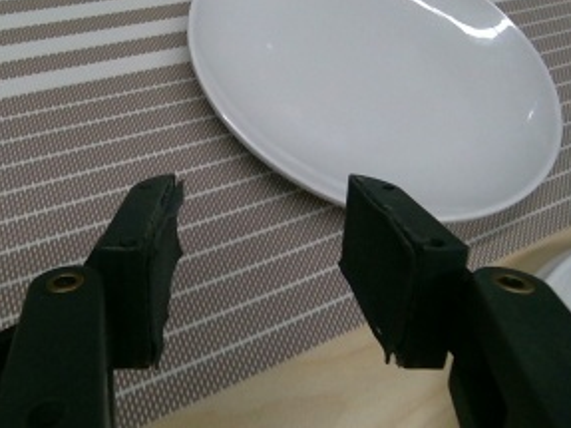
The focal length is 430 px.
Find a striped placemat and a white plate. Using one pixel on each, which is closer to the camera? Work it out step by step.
Striped placemat: at (24, 130), depth ~ 19.2 cm
White plate: at (373, 60), depth ~ 24.7 cm
Compare the depths: 19.2 < 24.7
Answer: striped placemat
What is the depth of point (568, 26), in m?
0.301
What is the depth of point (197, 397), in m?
0.151
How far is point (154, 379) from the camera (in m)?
0.152
